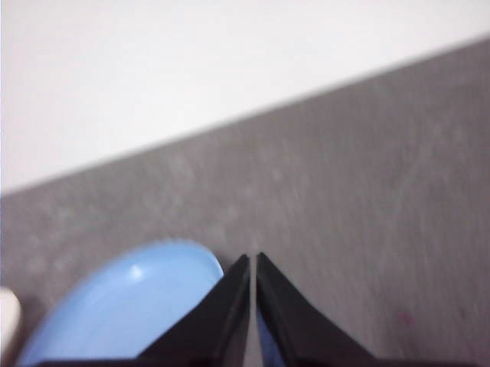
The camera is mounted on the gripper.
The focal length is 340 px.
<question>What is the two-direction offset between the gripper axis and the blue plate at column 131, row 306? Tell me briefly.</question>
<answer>Shift 124 mm to the left and 176 mm down.</answer>
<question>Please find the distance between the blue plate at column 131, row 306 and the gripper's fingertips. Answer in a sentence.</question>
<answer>The blue plate at column 131, row 306 lies roughly 282 mm from the fingertips.</answer>
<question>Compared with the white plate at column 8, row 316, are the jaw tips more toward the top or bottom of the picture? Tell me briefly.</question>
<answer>The jaw tips are closer to the top edge than the white plate at column 8, row 316.</answer>
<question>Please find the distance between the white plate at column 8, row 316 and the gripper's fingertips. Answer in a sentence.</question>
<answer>The white plate at column 8, row 316 lies roughly 413 mm from the fingertips.</answer>
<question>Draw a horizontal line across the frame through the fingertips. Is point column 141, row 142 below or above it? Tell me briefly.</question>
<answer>In the frame, point column 141, row 142 is above the fingertips.</answer>
